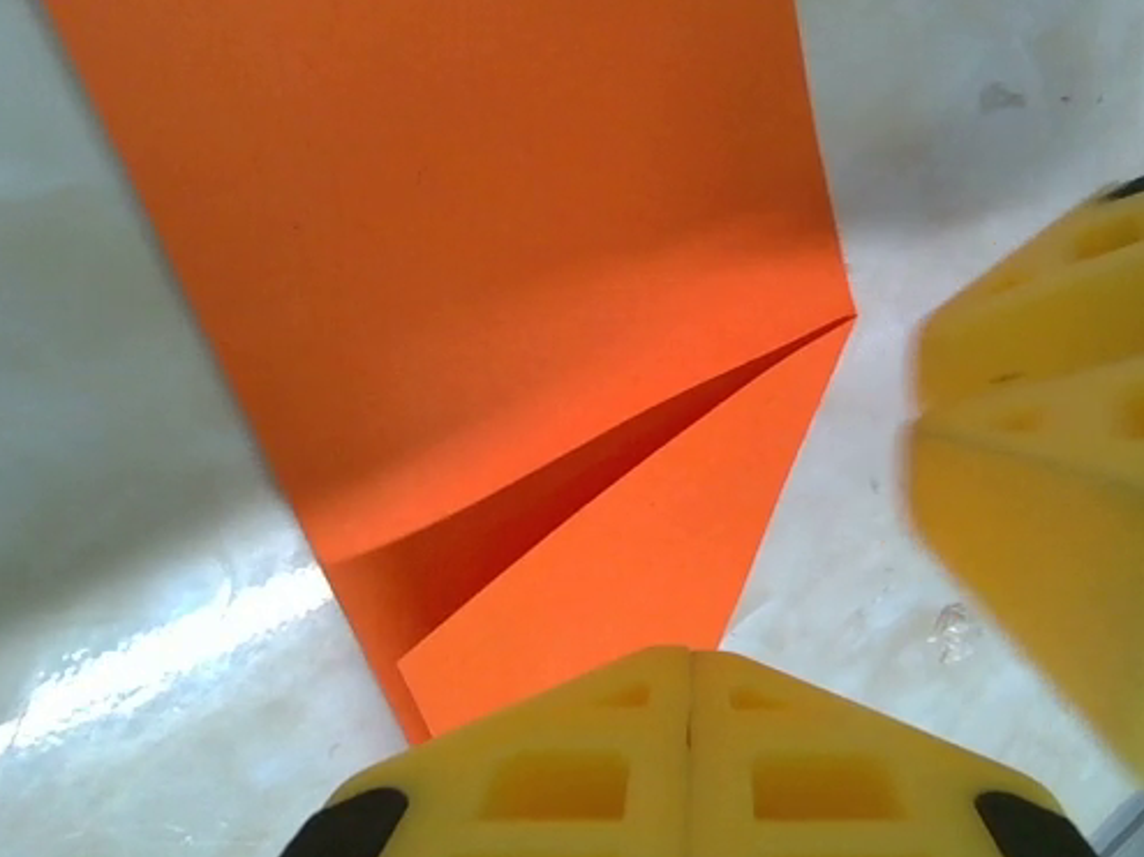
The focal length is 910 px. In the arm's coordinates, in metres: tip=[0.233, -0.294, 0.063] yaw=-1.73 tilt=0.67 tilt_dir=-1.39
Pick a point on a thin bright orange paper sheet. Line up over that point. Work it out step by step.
Thin bright orange paper sheet: at (440, 72)
Going straight down, the gripper lands at: (490, 532)
Error right in the image ≈ -0.004 m
Error up in the image ≈ 0.063 m
Image right, in the arm's axes = (cos(yaw), sin(yaw)) = (cos(-1.73), sin(-1.73)) = (-0.159, -0.987)
Image up, in the arm's axes = (-sin(yaw), cos(yaw)) = (0.987, -0.159)
Move = error right × image right + error up × image up = -0.004 × (-0.159, -0.987) + 0.063 × (0.987, -0.159) = (0.063, -0.006) m
New position = tip + move = (0.233, -0.294) + (0.063, -0.006) = (0.296, -0.300) m
Length of the move = √(0.063² + (-0.006)²) = 0.063 m
Lined up already (within 0.02 m)? 0.063 ≥ 0.02, so no
